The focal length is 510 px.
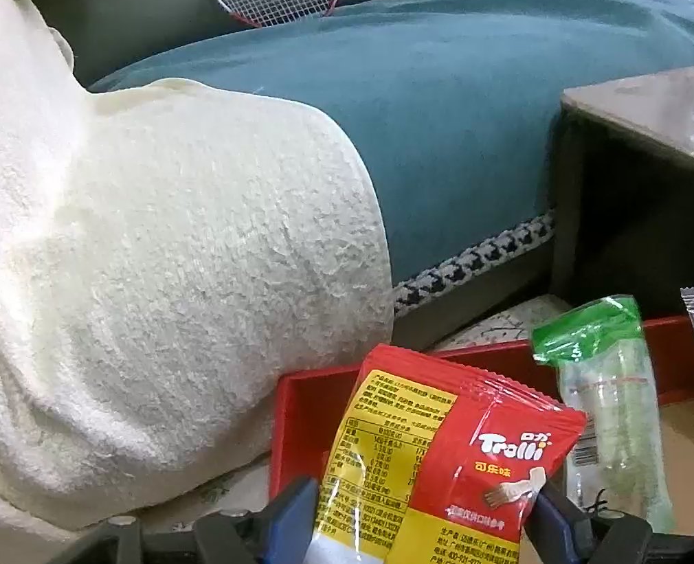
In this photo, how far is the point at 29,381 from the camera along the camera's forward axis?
202 mm

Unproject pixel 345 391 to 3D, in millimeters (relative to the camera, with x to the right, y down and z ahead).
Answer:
(-1, 60, 280)

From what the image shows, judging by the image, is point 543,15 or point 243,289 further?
point 543,15

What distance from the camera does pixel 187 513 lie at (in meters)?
0.284

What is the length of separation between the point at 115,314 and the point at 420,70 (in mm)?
250

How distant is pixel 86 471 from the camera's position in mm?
212

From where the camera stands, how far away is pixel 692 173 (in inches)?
9.08

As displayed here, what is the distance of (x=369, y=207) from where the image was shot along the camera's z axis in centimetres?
26.3

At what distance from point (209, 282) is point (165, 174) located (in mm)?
79

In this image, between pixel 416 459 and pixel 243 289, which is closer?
pixel 416 459

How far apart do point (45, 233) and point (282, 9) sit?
1.813 feet

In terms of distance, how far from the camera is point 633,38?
405 mm

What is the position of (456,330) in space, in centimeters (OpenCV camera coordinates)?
(8.1, 3.6, 37.1)

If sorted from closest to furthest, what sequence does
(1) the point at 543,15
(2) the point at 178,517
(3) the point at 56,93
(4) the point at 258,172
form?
1. (4) the point at 258,172
2. (2) the point at 178,517
3. (3) the point at 56,93
4. (1) the point at 543,15

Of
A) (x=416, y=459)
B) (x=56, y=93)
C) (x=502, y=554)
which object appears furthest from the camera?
(x=56, y=93)

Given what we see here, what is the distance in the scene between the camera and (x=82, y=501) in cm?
22.2

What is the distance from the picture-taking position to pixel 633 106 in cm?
28.1

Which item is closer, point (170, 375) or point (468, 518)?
point (468, 518)

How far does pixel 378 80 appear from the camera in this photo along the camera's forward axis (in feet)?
1.064

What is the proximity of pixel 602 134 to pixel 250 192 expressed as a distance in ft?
0.695

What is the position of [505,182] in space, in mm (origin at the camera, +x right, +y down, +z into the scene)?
(97, -65, 307)

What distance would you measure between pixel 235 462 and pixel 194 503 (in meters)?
0.043

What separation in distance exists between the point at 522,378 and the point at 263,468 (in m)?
0.167
